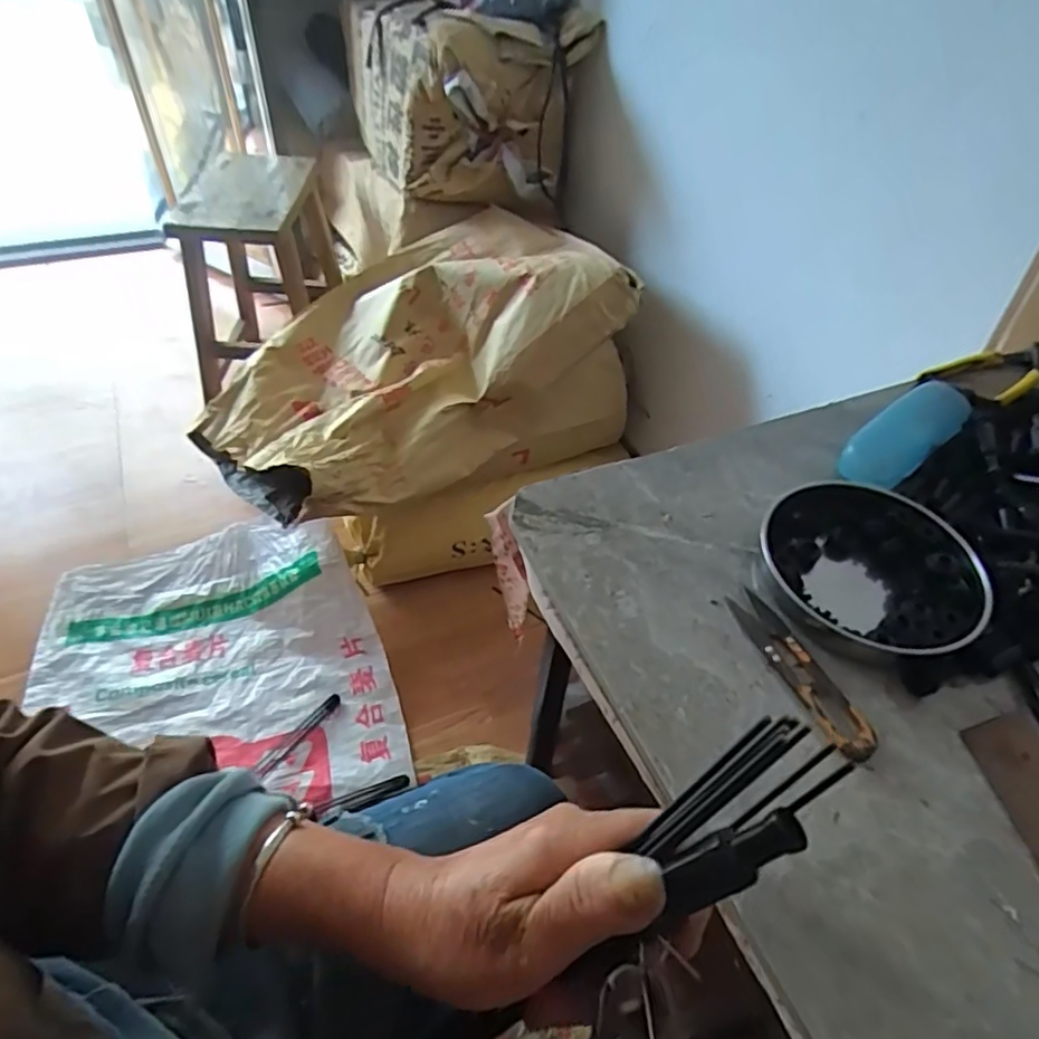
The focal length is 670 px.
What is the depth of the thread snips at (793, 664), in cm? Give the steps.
Edges: (730, 598), (865, 761)
Actual span ≈ 12.8 cm
Apparent span = √((865 - 730)² + (761 - 598)²) = 212 px
Distance = focal length × actual span / apparent span = 670 × 12.8 / 212 = 40.5 cm
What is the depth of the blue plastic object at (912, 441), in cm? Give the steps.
Edges: (851, 482), (955, 387)
Actual span ≈ 11.4 cm
Apparent span = √((955 - 851)² + (482 - 387)²) = 141 px
Distance = focal length × actual span / apparent span = 670 × 11.4 / 141 = 54.2 cm
